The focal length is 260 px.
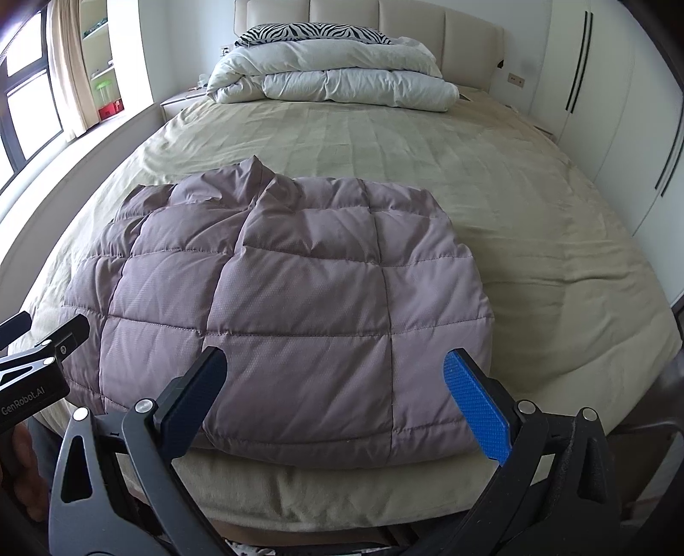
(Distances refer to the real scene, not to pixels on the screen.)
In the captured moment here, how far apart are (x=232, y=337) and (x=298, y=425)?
0.255ft

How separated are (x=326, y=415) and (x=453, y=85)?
1.02m

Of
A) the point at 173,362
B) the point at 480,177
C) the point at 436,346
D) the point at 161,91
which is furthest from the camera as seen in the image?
the point at 161,91

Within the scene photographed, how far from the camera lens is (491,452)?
58mm

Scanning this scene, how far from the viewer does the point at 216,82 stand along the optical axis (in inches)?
28.70

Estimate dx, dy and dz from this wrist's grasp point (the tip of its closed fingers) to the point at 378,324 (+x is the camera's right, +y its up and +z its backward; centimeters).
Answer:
(3.4, -0.3, -7.2)

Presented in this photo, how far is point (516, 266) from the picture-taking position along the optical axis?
0.32m

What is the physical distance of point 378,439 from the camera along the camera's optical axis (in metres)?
0.17

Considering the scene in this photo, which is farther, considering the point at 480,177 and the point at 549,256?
the point at 480,177

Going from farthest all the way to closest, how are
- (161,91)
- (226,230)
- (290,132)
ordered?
(161,91) > (290,132) > (226,230)

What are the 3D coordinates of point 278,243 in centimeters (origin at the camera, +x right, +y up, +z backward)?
(-4.8, 2.7, -22.1)

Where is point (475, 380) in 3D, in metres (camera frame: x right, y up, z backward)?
(0.052, -0.039, -0.081)

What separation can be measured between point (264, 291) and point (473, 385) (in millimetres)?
154

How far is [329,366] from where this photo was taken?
0.583ft

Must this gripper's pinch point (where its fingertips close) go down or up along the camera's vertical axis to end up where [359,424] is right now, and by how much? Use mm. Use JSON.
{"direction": "down", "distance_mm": 69}

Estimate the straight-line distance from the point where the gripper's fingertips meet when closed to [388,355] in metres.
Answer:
0.08

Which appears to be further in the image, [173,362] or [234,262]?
[234,262]

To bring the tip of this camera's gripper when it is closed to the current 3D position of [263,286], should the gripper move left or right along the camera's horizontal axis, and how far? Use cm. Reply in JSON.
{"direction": "left", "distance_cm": 5.4}

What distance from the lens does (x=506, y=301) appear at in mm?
291

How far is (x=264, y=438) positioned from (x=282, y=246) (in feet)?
0.51

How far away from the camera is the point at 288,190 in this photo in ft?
0.94

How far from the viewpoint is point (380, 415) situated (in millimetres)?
168

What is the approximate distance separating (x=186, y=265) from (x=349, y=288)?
0.465ft

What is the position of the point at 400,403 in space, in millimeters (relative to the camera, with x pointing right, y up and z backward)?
(49, -95, -173)

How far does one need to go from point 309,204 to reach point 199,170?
357 mm

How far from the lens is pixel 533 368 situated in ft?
0.77
